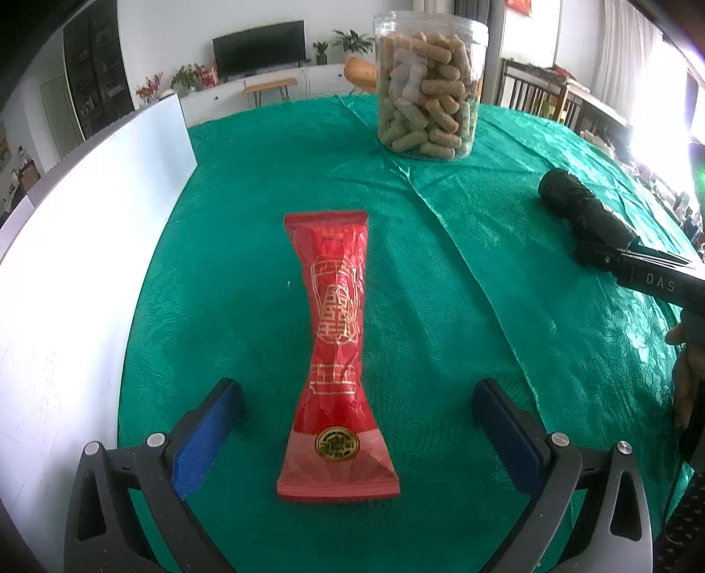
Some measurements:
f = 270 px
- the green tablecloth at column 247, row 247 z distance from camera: 0.17 m
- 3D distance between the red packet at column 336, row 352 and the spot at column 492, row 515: 0.10 m
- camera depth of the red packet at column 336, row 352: 0.10 m
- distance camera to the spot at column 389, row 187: 0.21 m
